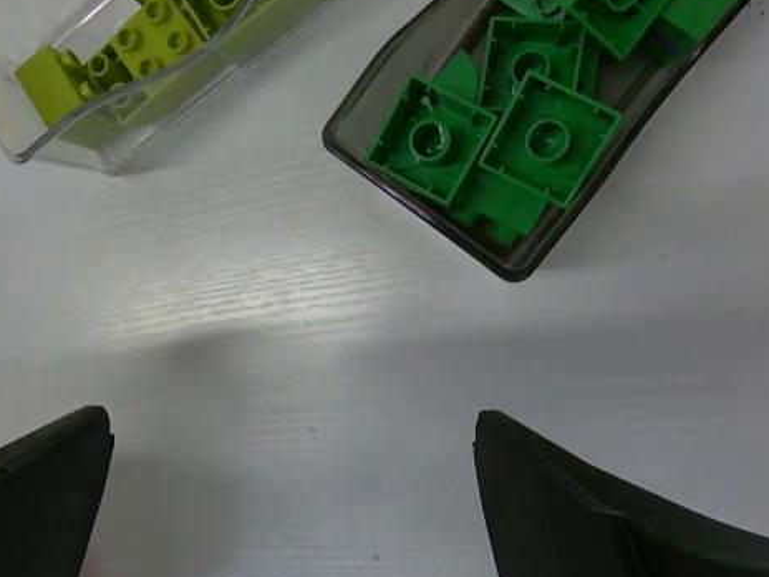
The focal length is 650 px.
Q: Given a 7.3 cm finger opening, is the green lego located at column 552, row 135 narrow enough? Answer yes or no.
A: Yes.
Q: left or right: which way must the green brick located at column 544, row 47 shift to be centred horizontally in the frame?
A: Left.
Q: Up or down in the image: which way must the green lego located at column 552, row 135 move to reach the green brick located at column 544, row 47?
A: Up.
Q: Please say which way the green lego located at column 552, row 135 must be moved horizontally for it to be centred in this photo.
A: Left.
